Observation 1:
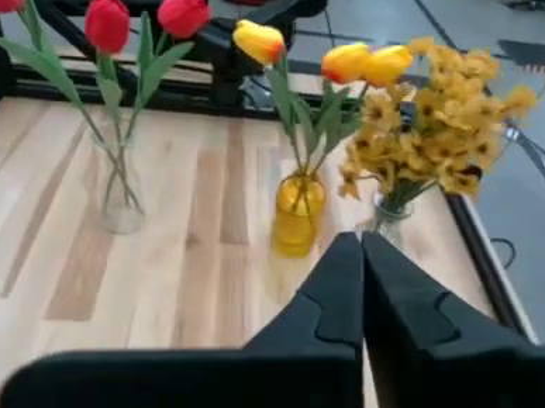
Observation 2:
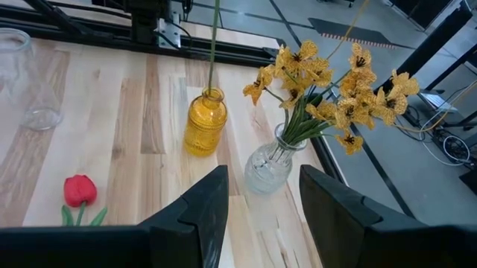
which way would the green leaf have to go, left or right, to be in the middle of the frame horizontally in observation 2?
Right

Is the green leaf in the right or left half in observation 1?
Left

